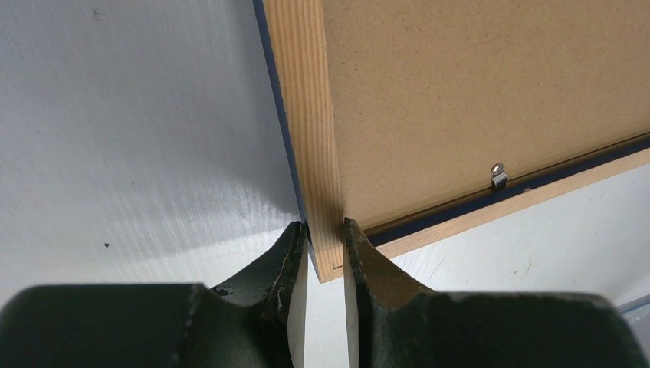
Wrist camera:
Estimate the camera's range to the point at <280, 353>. 6.0 centimeters
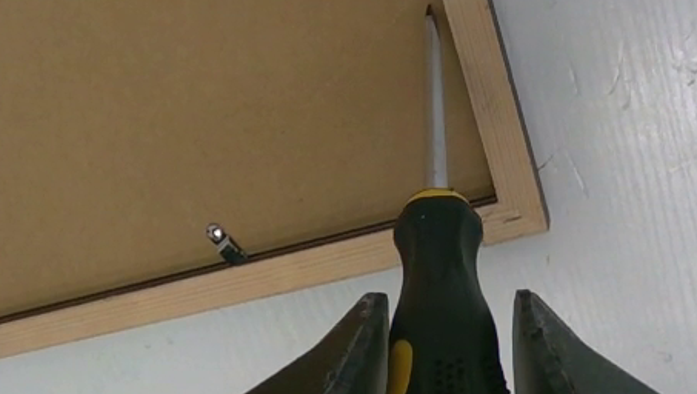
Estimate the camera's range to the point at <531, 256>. 25.1 centimeters
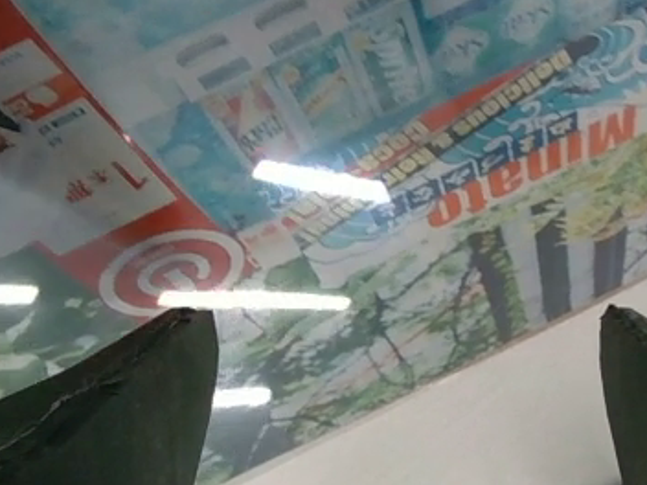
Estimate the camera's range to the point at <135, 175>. 13.3 centimeters
